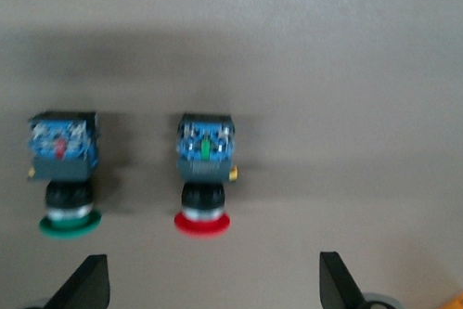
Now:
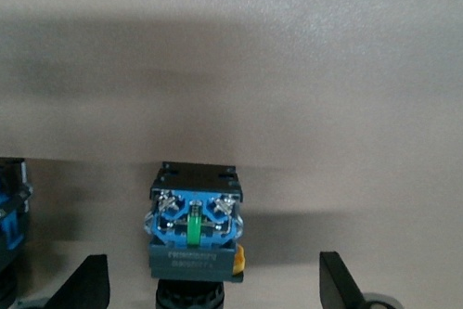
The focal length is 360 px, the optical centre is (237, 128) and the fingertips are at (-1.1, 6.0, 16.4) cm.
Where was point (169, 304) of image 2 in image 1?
[190, 199]
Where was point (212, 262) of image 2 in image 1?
[216, 170]
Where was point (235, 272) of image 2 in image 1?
[231, 179]
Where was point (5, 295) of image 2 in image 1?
[88, 195]
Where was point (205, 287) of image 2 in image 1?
[212, 187]
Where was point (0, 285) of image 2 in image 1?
[85, 189]
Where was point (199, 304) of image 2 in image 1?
[208, 199]
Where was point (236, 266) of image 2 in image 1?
[231, 175]
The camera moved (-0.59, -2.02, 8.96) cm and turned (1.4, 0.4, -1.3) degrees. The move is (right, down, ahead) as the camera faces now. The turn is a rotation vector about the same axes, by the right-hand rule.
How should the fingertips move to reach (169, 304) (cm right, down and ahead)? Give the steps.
In image 1: (190, 199)
Lens distortion: small
Without the rotation = (190, 199) rotated by (-1.4, -0.4, 1.3) degrees = (185, 207)
Disparity in y = 207 − 304 = -97 px
Pixels from centre = 207 − 128 = 79 px
Depth = (focal length × move down − pixels from centre × move ahead) ÷ disparity = (360 × (-2.02) − 79 × 8.96) ÷ (-97) = (-727.2 − 707.84) ÷ (-97) = -1435.04 ÷ (-97) = 14.8 cm
Right of the camera = (x − centre x) × depth ÷ focal length = (169 − 237) × 14.8 ÷ 360 = -2.8 cm
Down from the camera = (y − centre y) × depth ÷ focal length = (304 − 128) × 14.8 ÷ 360 = 7.2 cm
From the fingertips = (right, down, depth) − fingertips = (-2.8, 7.2, 14.8) − (-1.1, 6.0, 16.4) = (-1.7, 1.2, -1.6) cm
Between the fingers? maybe
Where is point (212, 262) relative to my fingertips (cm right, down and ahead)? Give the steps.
In image 1: (216, 170)
Lens distortion: small
Without the rotation = (216, 170) rotated by (-1.4, -0.4, 1.3) degrees = (212, 178)
Disparity in y = 178 − 262 = -84 px
Pixels from centre = 178 − 128 = 50 px
Depth = (focal length × move down − pixels from centre × move ahead) ÷ disparity = (360 × (-2.02) − 50 × 8.96) ÷ (-84) = (-727.2 − 448) ÷ (-84) = -1175.2 ÷ (-84) = 14.0 cm
Right of the camera = (x − centre x) × depth ÷ focal length = (212 − 237) × 14.0 ÷ 360 = -1.0 cm
Down from the camera = (y − centre y) × depth ÷ focal length = (262 − 128) × 14.0 ÷ 360 = 5.2 cm
From the fingertips = (right, down, depth) − fingertips = (-1.0, 5.2, 14.0) − (-1.1, 6.0, 16.4) = (0.1, -0.8, -2.4) cm
Between the fingers? maybe
